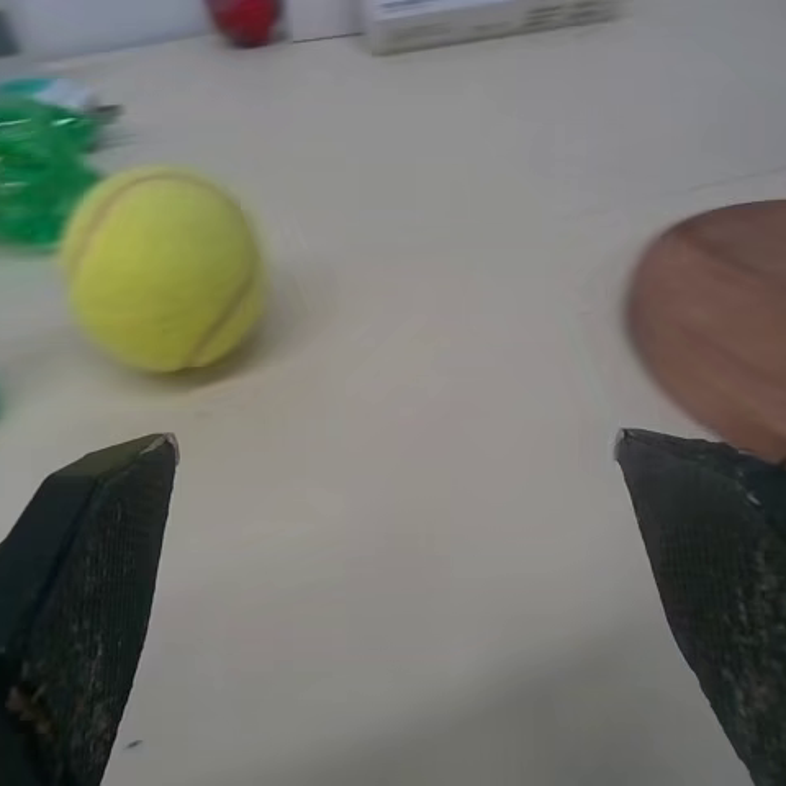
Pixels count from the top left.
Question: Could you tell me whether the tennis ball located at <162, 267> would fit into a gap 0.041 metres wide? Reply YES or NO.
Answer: NO.

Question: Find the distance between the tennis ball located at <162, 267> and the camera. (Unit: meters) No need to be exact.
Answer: 0.18 metres.

